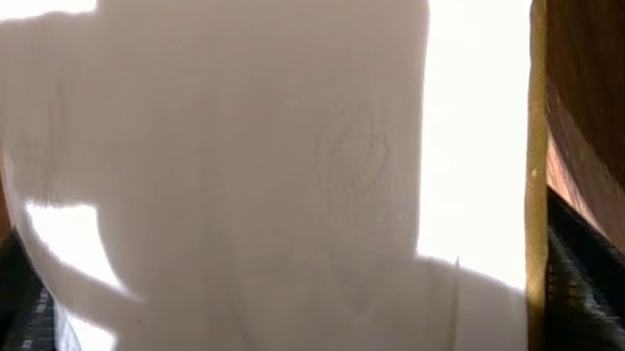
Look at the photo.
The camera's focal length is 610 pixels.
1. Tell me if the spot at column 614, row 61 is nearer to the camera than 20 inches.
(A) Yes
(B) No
(A)
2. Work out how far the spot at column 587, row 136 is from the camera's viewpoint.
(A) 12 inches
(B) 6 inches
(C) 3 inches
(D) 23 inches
(B)
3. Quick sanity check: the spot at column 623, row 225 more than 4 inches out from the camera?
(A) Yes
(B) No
(A)
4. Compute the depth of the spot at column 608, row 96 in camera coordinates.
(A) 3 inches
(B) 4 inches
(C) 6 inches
(C)
